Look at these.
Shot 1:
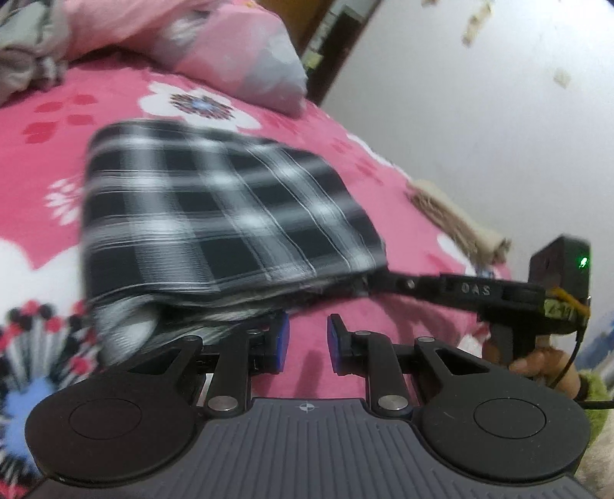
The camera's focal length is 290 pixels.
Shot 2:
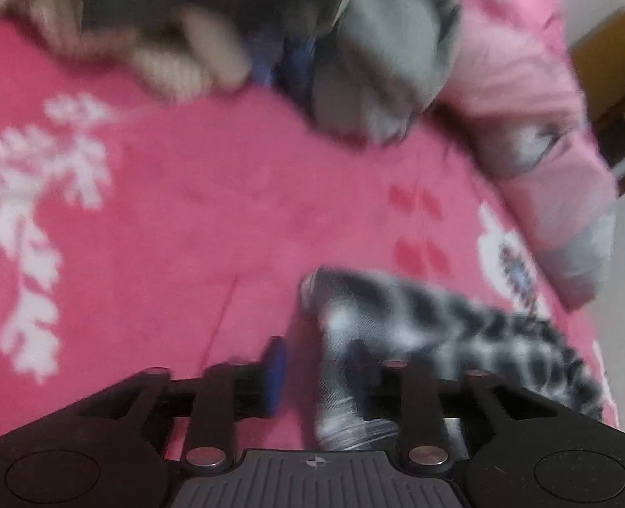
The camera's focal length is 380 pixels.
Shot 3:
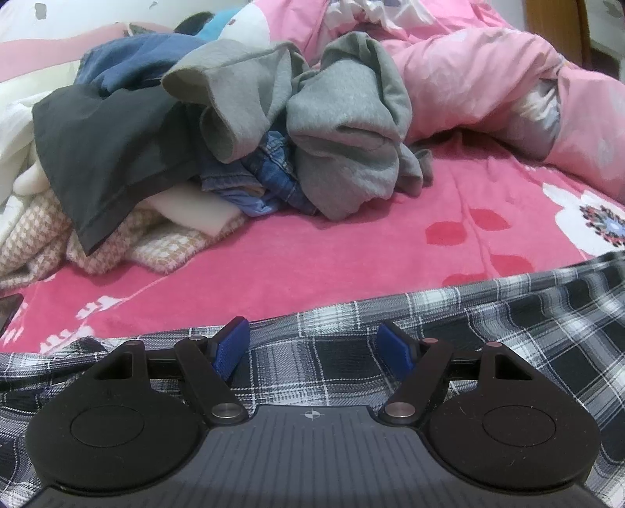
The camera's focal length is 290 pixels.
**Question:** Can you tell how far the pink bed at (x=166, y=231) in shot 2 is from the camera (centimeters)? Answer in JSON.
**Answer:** {"answer_cm": 17.8}

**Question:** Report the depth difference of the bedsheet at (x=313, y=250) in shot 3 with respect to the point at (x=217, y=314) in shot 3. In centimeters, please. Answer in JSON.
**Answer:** {"answer_cm": 6.1}

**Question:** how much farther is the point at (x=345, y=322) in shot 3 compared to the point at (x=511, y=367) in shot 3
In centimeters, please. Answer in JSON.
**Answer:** {"answer_cm": 7.9}

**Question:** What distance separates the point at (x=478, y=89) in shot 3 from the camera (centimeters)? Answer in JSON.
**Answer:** {"answer_cm": 36.3}

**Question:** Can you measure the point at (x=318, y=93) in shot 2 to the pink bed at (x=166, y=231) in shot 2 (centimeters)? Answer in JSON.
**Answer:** {"answer_cm": 22.6}

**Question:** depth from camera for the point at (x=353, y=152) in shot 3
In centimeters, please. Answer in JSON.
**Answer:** {"answer_cm": 25.0}

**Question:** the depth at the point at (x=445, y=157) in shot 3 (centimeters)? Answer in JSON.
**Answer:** {"answer_cm": 42.8}

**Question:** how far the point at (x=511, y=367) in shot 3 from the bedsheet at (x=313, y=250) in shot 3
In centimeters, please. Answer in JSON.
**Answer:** {"answer_cm": 18.5}

